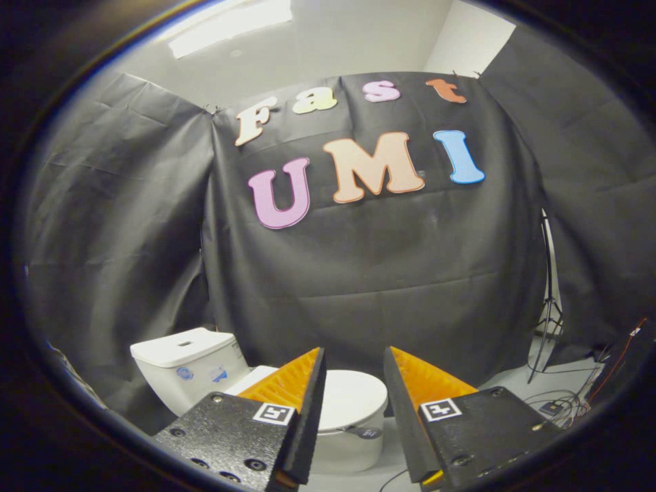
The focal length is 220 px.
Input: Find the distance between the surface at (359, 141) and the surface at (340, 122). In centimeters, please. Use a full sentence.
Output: A string stretched from the surface at (359, 141) to the surface at (340, 122) would measure 18 cm.
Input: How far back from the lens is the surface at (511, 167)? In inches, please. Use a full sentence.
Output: From the lens, the surface at (511, 167) is about 27 in away.
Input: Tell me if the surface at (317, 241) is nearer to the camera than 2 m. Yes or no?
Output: Yes.
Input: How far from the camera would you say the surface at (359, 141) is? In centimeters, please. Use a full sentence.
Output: In this image, the depth of the surface at (359, 141) is roughly 86 cm.
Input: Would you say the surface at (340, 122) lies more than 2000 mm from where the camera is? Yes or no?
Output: No.
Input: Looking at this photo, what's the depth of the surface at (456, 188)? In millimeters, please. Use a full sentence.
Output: Looking through the camera, the surface at (456, 188) is about 731 mm away.
